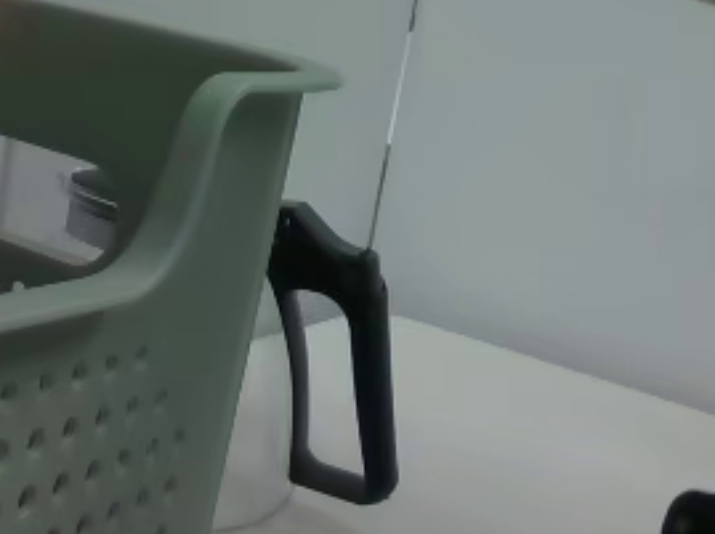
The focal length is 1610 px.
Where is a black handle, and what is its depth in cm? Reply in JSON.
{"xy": [314, 259], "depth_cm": 58.1}
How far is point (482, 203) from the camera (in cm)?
95.8
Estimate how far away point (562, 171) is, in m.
0.933
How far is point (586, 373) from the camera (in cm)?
92.7
